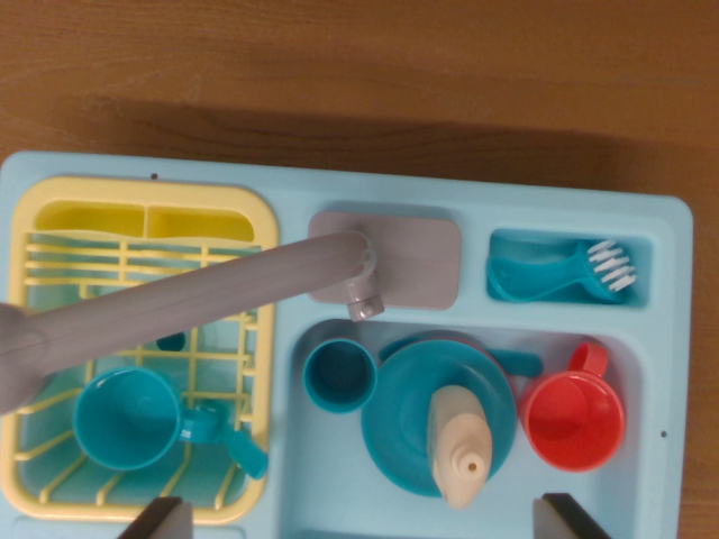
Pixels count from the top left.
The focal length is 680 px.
How many centimeters is the red mug from the camera along each axis? The axes are x right, y down, z forward; give signed x, y, z. -> [18.2, 12.4, 60.0]
Along the camera axes (x right, y down, z forward), how far is the teal cup from the camera in each direction? Give signed values in centimeters. -> [-2.0, 8.4, 58.7]
What are the camera-frame x, y, z coordinates of the detergent bottle, in centimeters? The axes are x right, y down, z forward. -> [6.6, 11.7, 48.3]
